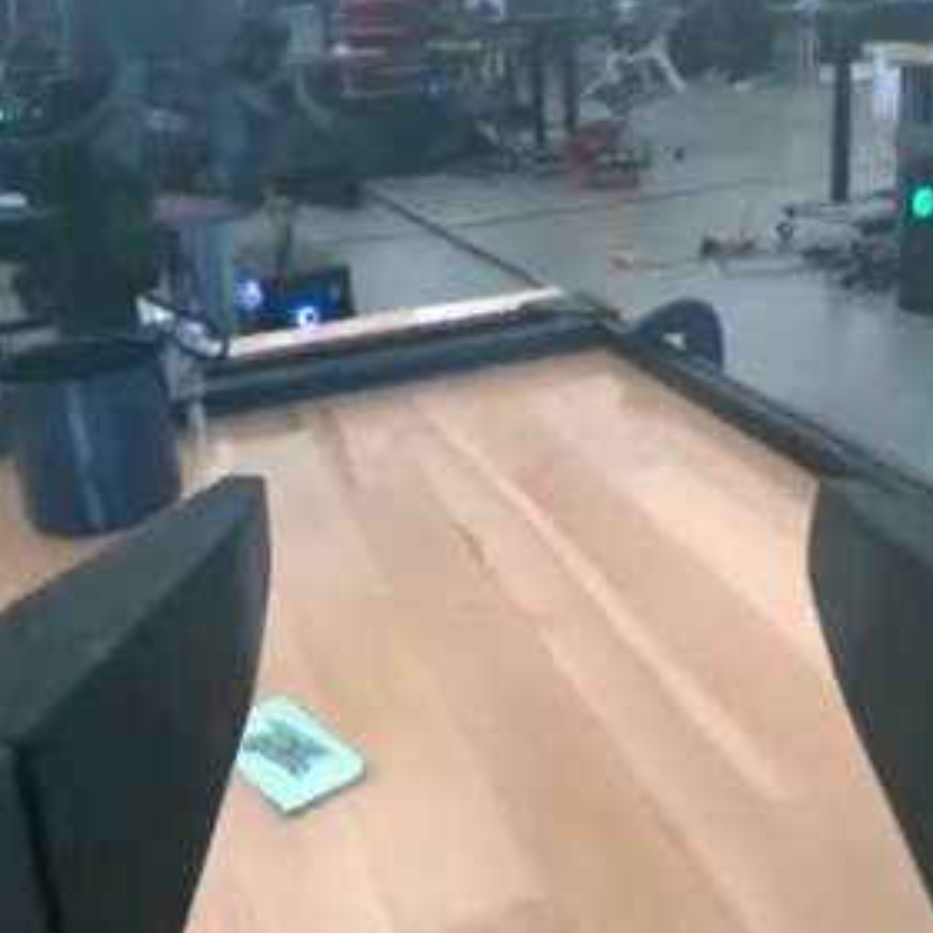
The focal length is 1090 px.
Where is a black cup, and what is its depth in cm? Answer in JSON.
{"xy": [88, 404], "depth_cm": 56.8}
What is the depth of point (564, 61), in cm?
450.7
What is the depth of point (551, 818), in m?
0.36
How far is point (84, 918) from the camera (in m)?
0.07
